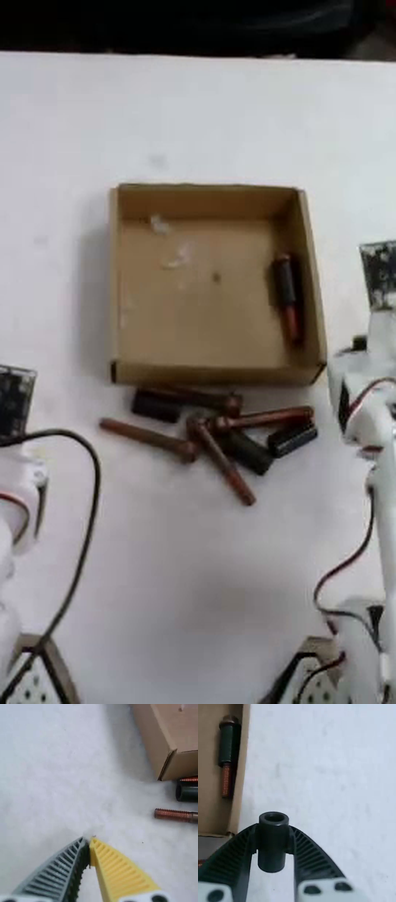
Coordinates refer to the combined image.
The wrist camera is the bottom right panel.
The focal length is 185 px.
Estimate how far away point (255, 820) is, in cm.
17.5
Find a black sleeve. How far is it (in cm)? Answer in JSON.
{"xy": [272, 842], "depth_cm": 12.1}
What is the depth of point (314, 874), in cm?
8.7
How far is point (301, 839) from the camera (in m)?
0.116
